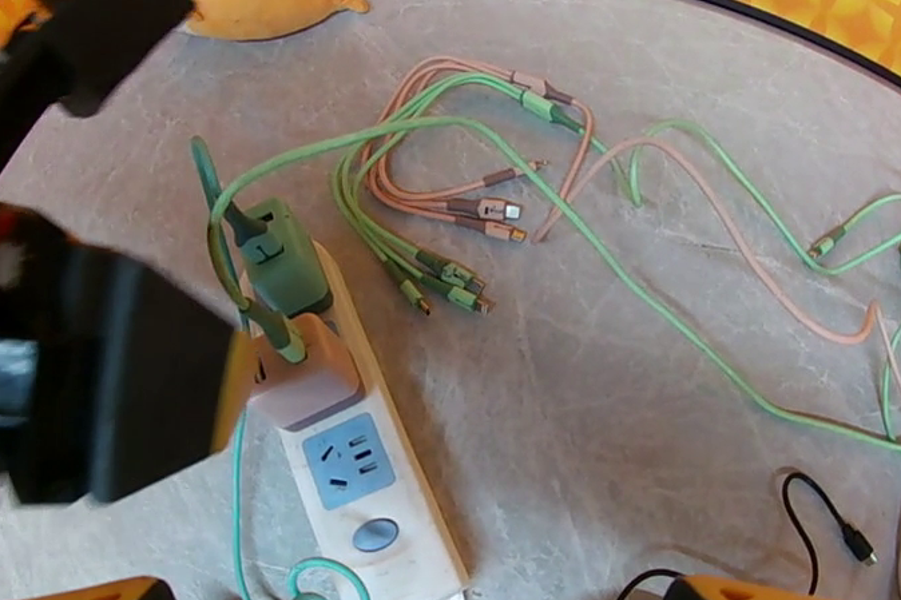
In a Cartesian frame with y pointing up over the image, would subtracting the y of the socket strip near 372,507 from the y of the plug near 297,394 give a positive or negative number?

Positive.

Nudging the plug near 297,394 sideways with fingers on its left side in the camera's view: away from the gripper or toward the gripper?

Toward the gripper.

